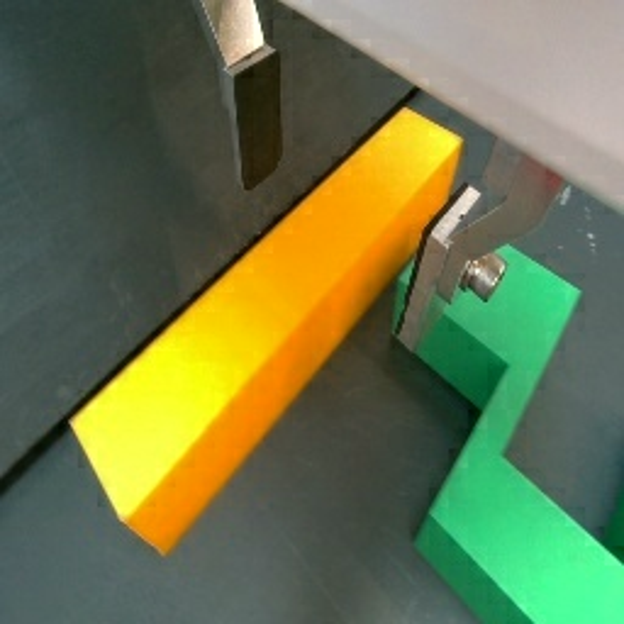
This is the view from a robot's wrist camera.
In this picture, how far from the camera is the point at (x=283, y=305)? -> Roughly 6 inches
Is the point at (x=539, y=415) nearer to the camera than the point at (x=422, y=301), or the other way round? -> The point at (x=422, y=301)
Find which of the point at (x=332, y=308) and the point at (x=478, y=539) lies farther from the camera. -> The point at (x=332, y=308)
